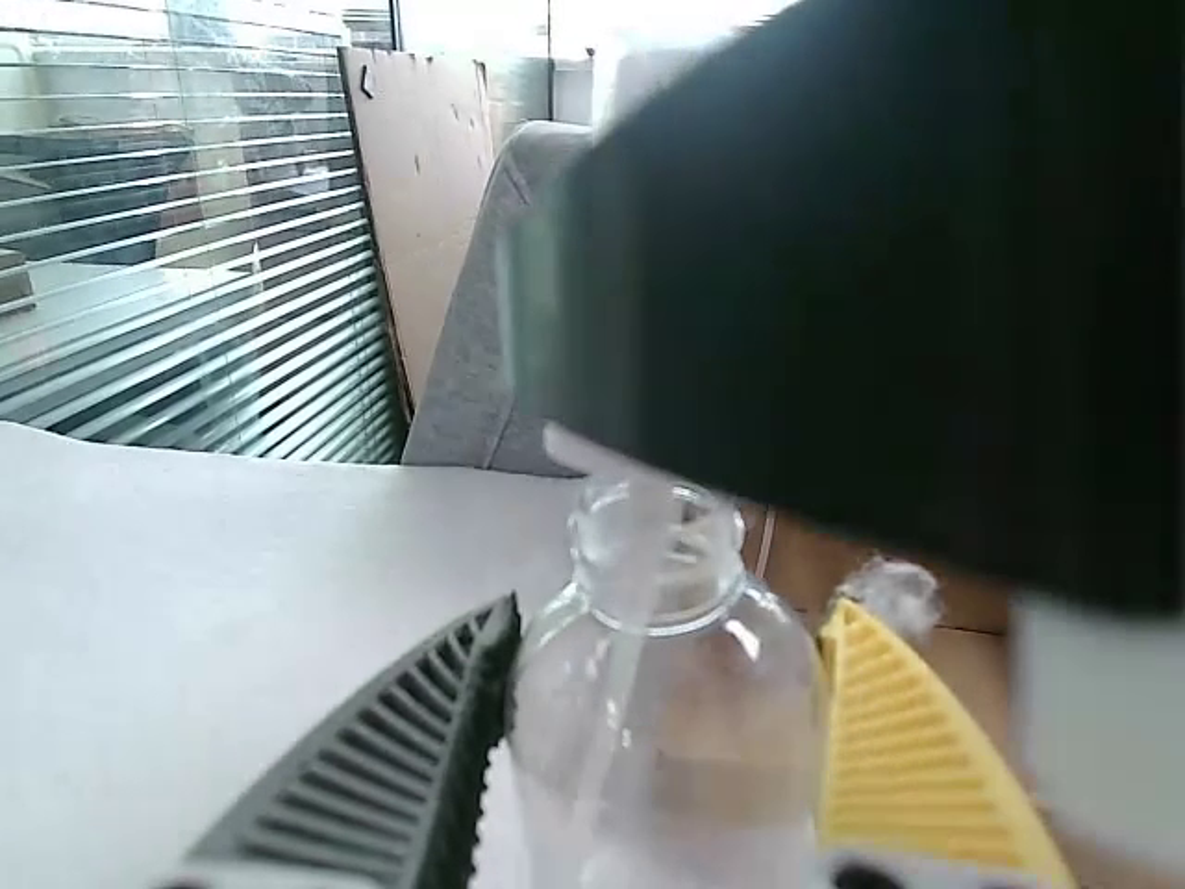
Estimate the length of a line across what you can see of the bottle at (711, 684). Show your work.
True size ≈ 3.8 cm
Opposite edges: (513, 684), (823, 684)
Size in the image = 823 − 513 = 310 px
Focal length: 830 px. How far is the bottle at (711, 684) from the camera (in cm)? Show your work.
Distance from the camera = focal length × true size / size in the image = 830 × 3.8 / 310 = 10.2 cm
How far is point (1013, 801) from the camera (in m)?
0.08
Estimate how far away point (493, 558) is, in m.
0.40
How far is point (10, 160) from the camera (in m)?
0.64
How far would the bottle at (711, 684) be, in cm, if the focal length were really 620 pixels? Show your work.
Distance from the camera = focal length × true size / size in the image = 620 × 3.8 / 310 = 7.6 cm
